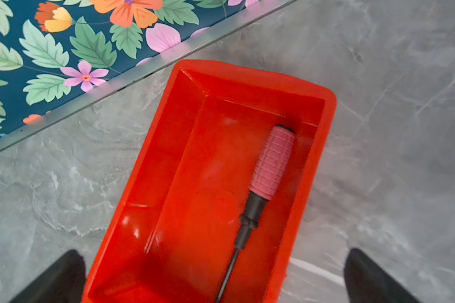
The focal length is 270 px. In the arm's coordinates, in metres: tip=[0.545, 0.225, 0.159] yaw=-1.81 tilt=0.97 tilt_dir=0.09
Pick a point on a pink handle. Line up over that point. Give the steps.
Pink handle: at (277, 151)
Where the gripper would land: (274, 256)
Offset right in the image ≈ 0.014 m
Offset up in the image ≈ 0.071 m
Image right, in the arm's axes = (cos(yaw), sin(yaw)) = (cos(-1.81), sin(-1.81)) = (-0.237, -0.972)
Image up, in the arm's axes = (-sin(yaw), cos(yaw)) = (0.972, -0.237)
Move = offset right × image right + offset up × image up = 0.014 × (-0.237, -0.972) + 0.071 × (0.972, -0.237) = (0.066, -0.030) m
Goal = tip + move = (0.545, 0.225) + (0.066, -0.030) = (0.611, 0.195) m
Length of the move = √(0.066² + (-0.030)²) = 0.072 m
Lined up already (within 0.02 m)? 0.072 ≥ 0.02, so no
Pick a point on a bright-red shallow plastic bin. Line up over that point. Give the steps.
Bright-red shallow plastic bin: at (166, 249)
Where the gripper would land: (274, 256)
Offset right in the image ≈ -0.094 m
Offset up in the image ≈ 0.003 m
Image right, in the arm's axes = (cos(yaw), sin(yaw)) = (cos(-1.81), sin(-1.81)) = (-0.237, -0.972)
Image up, in the arm's axes = (-sin(yaw), cos(yaw)) = (0.972, -0.237)
Move = offset right × image right + offset up × image up = -0.094 × (-0.237, -0.972) + 0.003 × (0.972, -0.237) = (0.025, 0.091) m
Goal = tip + move = (0.545, 0.225) + (0.025, 0.091) = (0.570, 0.316) m
Length of the move = √(0.025² + 0.091²) = 0.094 m
Lined up already (within 0.02 m)? 0.094 ≥ 0.02, so no
